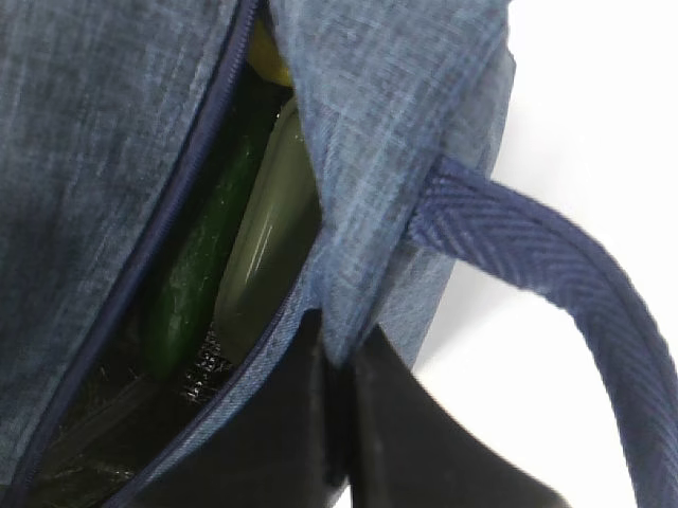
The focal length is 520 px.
From the camera, how far is the spot at pixel column 561, row 482? In cm, please. Roughly is fine. Leave out the unit.
=> 29
From the camera, how far is the spot at pixel column 592, row 88? In cm, please. Roughly is fine. Leave out the unit.
=> 28
From the camera, how far is the spot at pixel column 565, row 331? In cm, please. Roughly is fine. Leave out the unit.
=> 28
From the camera, how far is the spot at pixel column 655, row 123? In cm, please. Roughly is fine. Leave out the unit.
=> 27
From the camera, how far is the spot at pixel column 602, row 19? In cm, please. Roughly is fine. Leave out the unit.
=> 28
From the camera, how far is the spot at pixel column 446, row 463? In cm, please. Roughly is fine. Leave out the unit.
=> 6
